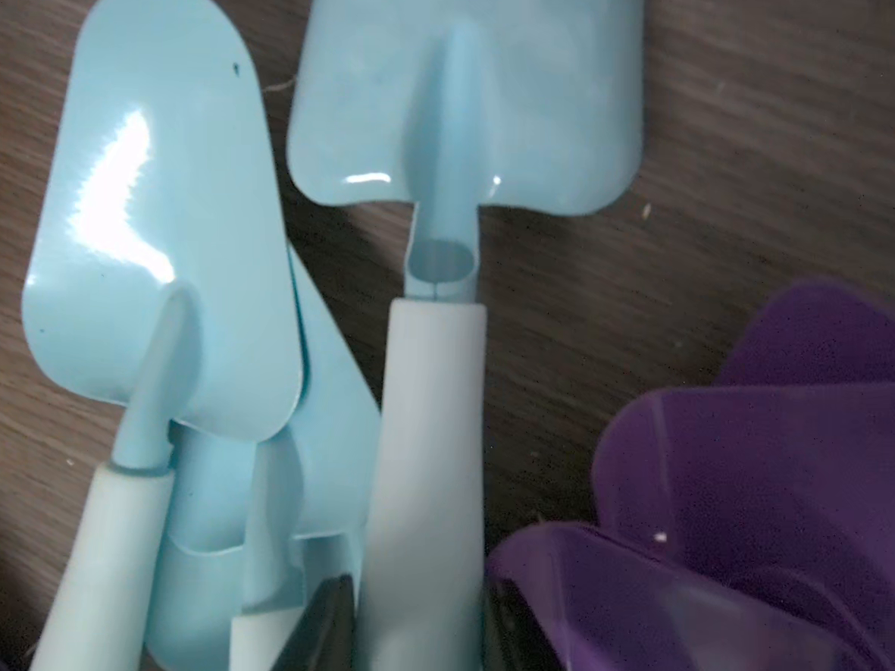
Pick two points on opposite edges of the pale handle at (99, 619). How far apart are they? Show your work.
True span ≈ 2.0 cm
Edges: (51, 607), (144, 632)
Span in the image = √((144 − 51)² + (632 − 607)²) = 96 px
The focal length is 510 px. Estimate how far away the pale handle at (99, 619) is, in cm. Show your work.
Depth = focal length × true span / span in the image = 510 × 2.0 / 96 = 10.6 cm
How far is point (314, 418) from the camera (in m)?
0.11
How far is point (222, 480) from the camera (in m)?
0.12
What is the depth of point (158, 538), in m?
0.12
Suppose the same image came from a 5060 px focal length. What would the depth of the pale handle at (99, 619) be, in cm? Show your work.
Depth = focal length × true span / span in the image = 5060 × 2.0 / 96 = 105.4 cm
